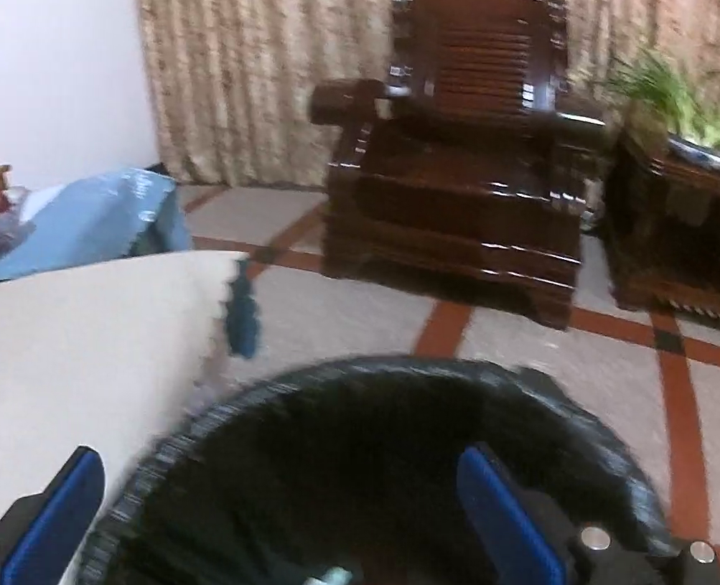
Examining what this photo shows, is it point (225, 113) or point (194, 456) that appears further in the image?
point (225, 113)

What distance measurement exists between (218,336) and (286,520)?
23.7 cm

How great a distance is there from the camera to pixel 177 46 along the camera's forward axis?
2.070 metres

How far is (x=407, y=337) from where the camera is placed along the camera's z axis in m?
1.184

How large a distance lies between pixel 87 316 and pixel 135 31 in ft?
8.077

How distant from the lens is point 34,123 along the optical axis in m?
1.585

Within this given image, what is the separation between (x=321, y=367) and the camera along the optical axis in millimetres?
310

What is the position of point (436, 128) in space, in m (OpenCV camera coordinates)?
(0.313, -0.631, 1.611)

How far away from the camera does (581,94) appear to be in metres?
1.456

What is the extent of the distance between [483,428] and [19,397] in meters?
0.411

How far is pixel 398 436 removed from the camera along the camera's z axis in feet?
1.042

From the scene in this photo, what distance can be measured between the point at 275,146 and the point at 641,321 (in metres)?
1.890

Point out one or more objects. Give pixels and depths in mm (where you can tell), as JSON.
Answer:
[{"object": "black-lined trash bin", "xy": [603, 448], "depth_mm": 240}, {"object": "blue-covered table", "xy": [78, 227], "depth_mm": 691}, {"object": "plant", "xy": [710, 118]}]

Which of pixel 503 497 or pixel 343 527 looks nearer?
pixel 503 497

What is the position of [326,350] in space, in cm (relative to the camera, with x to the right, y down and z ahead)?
(-8.6, 15.2, 115.0)

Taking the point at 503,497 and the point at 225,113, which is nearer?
the point at 503,497

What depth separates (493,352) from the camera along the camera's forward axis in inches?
44.04

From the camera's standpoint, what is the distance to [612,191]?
1562mm
